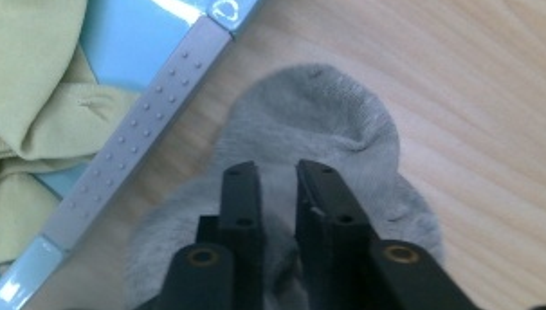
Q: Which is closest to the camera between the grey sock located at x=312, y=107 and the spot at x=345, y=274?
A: the spot at x=345, y=274
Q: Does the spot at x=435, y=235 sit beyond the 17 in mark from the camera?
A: no
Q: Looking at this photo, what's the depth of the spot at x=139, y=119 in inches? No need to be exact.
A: 4 in
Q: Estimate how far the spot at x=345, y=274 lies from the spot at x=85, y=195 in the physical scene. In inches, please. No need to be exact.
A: 3 in
